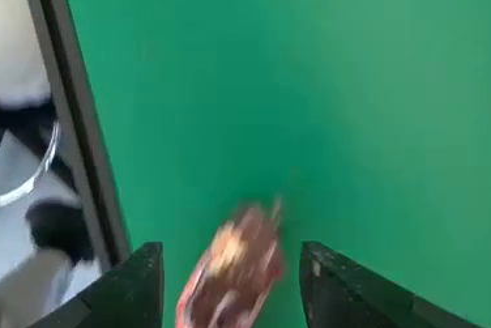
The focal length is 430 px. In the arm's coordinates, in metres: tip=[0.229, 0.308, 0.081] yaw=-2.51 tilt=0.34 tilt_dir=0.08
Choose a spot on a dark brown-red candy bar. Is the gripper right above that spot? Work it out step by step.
Dark brown-red candy bar: pixel (238, 271)
Spot straight below the gripper: (272, 200)
Gap right in the image: about -0.010 m
Gap up in the image: about -0.026 m
Image right, in the arm's axes = (cos(yaw), sin(yaw)) = (cos(-2.51), sin(-2.51)) = (-0.807, -0.590)
Image up, in the arm's axes = (-sin(yaw), cos(yaw)) = (0.590, -0.807)
Move = gap right * image right + gap up * image up = -0.010 * (-0.807, -0.590) + (-0.026) * (0.590, -0.807) = (-0.007, 0.027) m
New position = tip + move = (0.229, 0.308) + (-0.007, 0.027) = (0.222, 0.335) m
Distance to move = sqrt((-0.007)^2 + 0.027^2) = 0.028 m
Lined up (within 0.02 m)? 0.028 >= 0.02, so no
